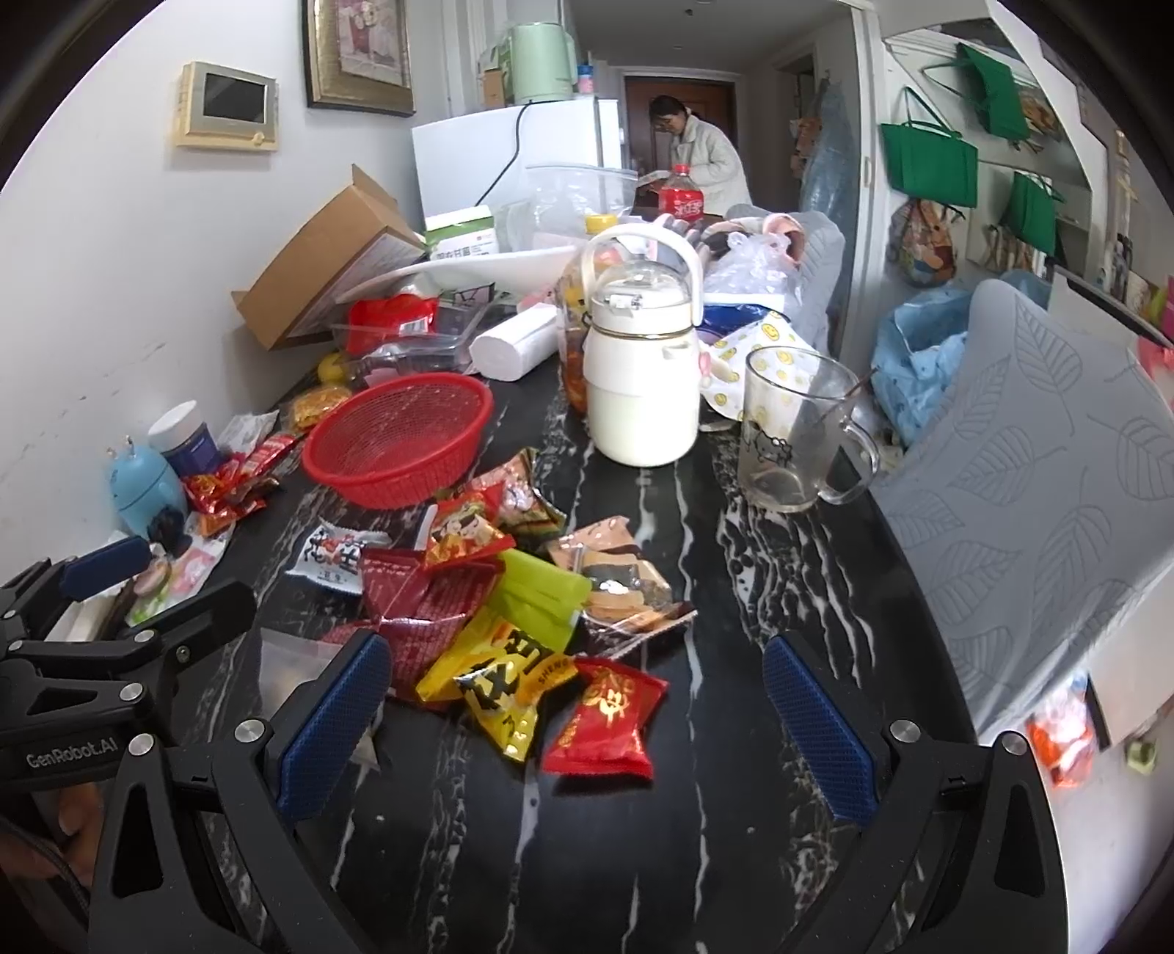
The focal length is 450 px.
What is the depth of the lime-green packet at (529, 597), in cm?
27.3
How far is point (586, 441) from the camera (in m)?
0.426
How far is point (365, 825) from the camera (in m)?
0.173
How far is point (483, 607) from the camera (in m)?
0.263
